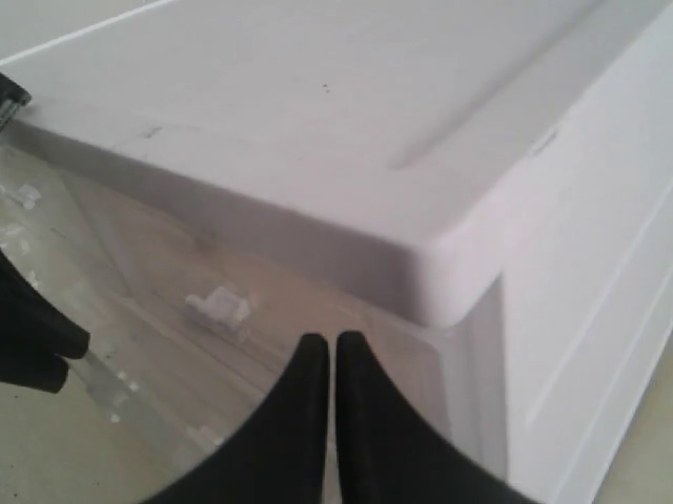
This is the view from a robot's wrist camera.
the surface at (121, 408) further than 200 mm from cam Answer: Yes
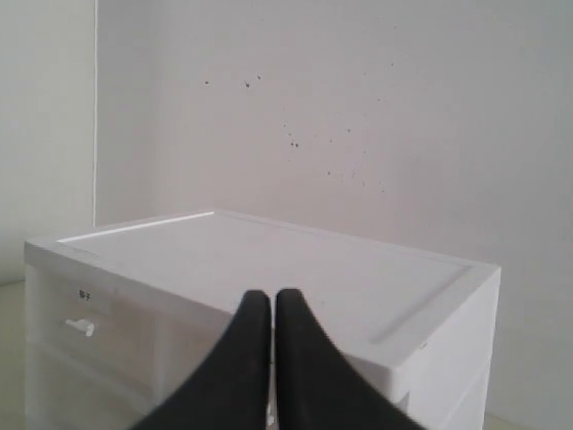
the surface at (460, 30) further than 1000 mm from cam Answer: No
